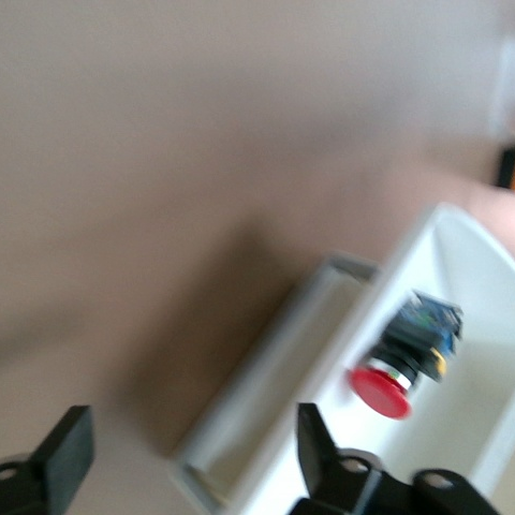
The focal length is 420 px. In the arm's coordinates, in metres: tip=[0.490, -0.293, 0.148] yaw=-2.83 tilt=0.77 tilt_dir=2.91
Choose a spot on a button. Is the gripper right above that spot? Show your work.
Button: at (402, 359)
Where the gripper would land: (54, 278)
Offset right in the picture: about 0.218 m
Offset up in the picture: about -0.097 m
Picture right, in the arm's axes = (cos(yaw), sin(yaw)) = (cos(-2.83), sin(-2.83)) = (-0.952, -0.307)
Picture up, in the arm's axes = (-sin(yaw), cos(yaw)) = (0.307, -0.952)
Move = offset right * picture right + offset up * picture up = 0.218 * (-0.952, -0.307) + (-0.097) * (0.307, -0.952) = (-0.237, 0.025) m
Target = tip + move = (0.490, -0.293) + (-0.237, 0.025) = (0.253, -0.268) m
Distance to move = sqrt((-0.237)^2 + 0.025^2) = 0.238 m
Lined up (within 0.02 m)? 0.238 >= 0.02, so no
